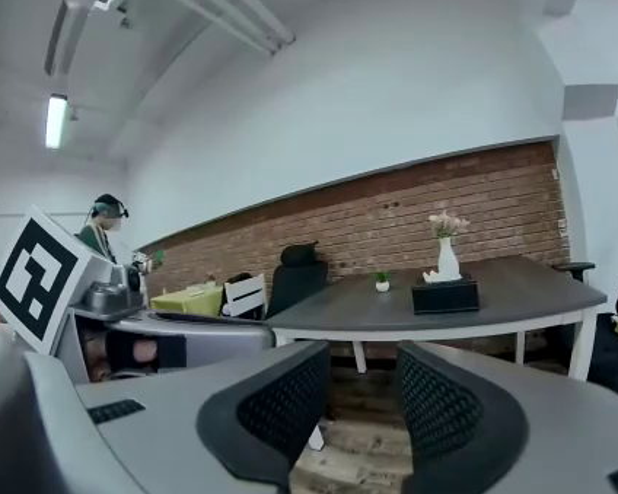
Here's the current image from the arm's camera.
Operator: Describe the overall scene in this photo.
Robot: This is an indoor room with white upper walls, a band of brick lower down and a wood-look floor. A dark-topped table with some decorations stands near the wall, with chairs around the room. On the left, someone stands in the background behind a large black-and-white square marker.
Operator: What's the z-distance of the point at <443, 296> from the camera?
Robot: 0.580 m
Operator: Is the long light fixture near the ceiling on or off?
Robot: It is on.
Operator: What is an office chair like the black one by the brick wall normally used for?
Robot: It is used for sitting on, usually while working at a desk or table.
